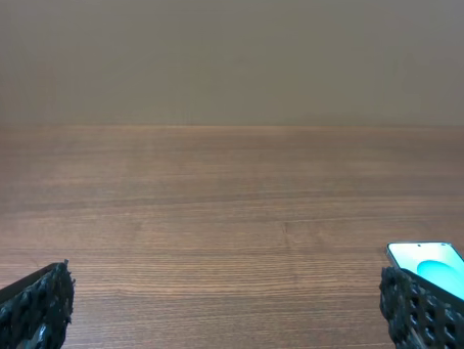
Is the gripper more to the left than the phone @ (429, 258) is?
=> yes
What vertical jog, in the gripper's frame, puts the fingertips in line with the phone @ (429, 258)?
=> 6.1 in down
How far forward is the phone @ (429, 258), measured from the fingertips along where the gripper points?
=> 7.3 in
